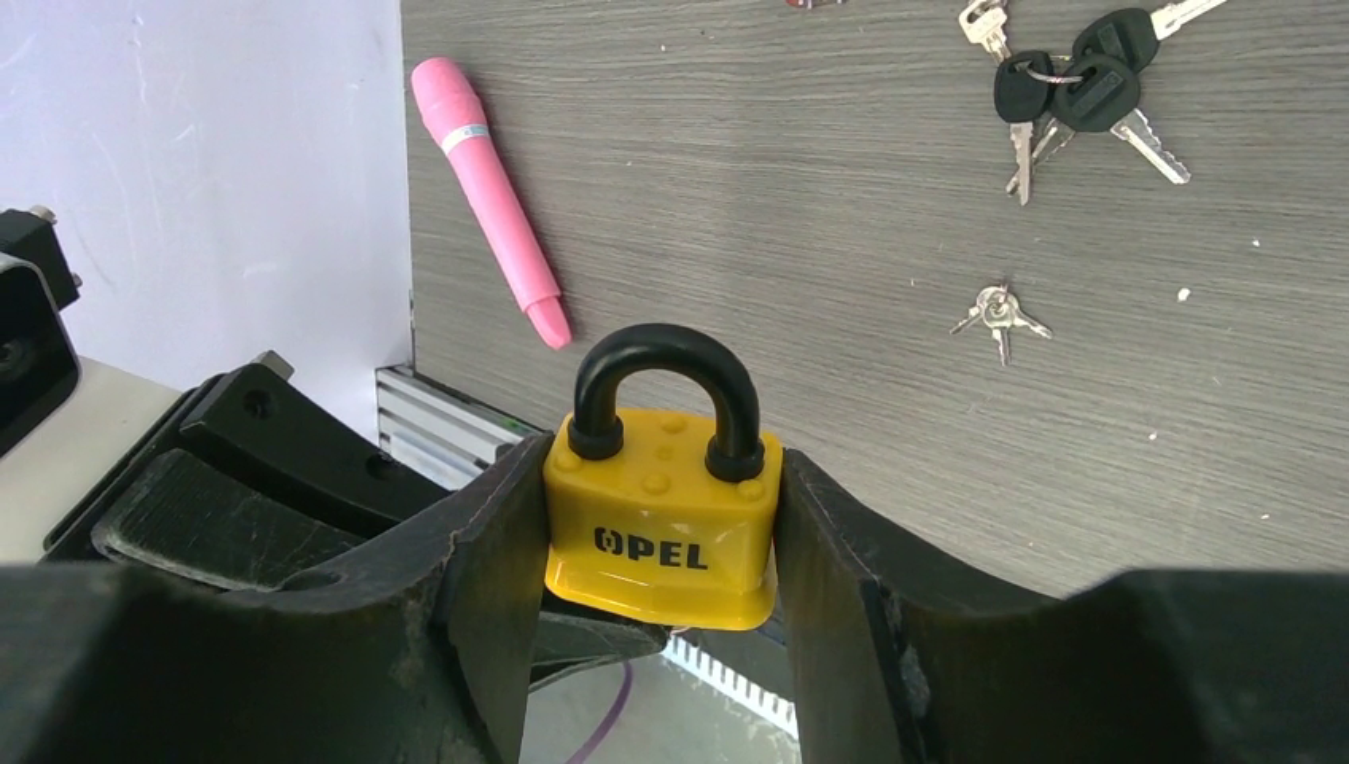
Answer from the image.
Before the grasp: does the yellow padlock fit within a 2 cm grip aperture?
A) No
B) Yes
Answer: A
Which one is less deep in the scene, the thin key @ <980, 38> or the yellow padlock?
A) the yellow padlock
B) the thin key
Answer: A
